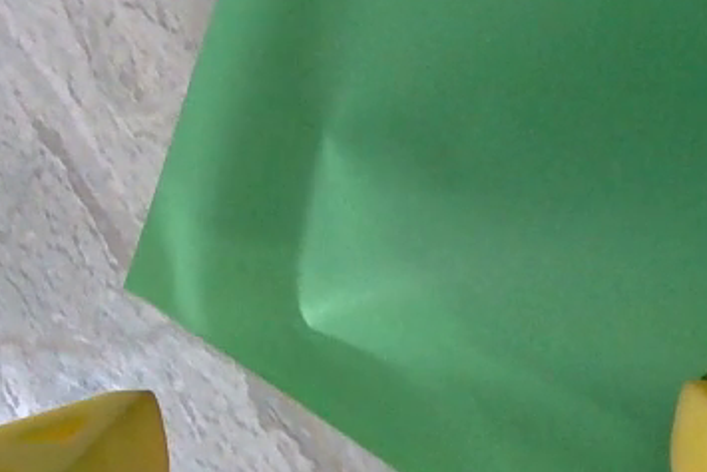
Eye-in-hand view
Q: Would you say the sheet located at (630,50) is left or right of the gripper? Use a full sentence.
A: Relative to the gripper, the sheet located at (630,50) is on the right.
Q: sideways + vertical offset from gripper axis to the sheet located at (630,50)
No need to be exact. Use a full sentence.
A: To line the gripper up with the sheet located at (630,50) in its own frame, it should move 2 centimeters right and 4 centimeters up.
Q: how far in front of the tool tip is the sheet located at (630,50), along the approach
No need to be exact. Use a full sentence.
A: Measured along the approach axis, the fingertips are short of the sheet located at (630,50) by 2 centimeters.
